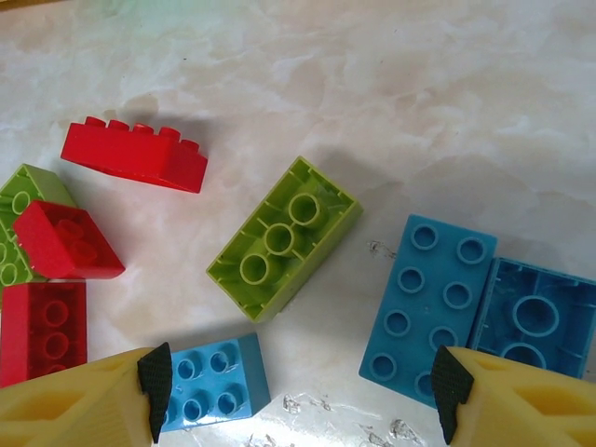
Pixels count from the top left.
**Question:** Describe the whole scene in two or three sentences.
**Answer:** Red, green and blue toy building bricks are scattered on a pale, marbled surface. Some lie studs up, while others are turned over to show their hollow undersides. Two yellow gripper fingers with dark tips reach in from the bottom corners.

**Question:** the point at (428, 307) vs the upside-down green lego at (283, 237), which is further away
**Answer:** the upside-down green lego

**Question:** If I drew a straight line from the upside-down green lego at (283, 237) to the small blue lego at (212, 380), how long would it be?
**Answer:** roughly 3 inches

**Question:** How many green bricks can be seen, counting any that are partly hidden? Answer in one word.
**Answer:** Two

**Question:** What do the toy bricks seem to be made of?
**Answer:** They seem to be made of hard plastic.

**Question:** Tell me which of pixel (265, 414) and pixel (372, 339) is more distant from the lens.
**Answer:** pixel (265, 414)

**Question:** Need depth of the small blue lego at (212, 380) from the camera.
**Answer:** roughly 6 inches

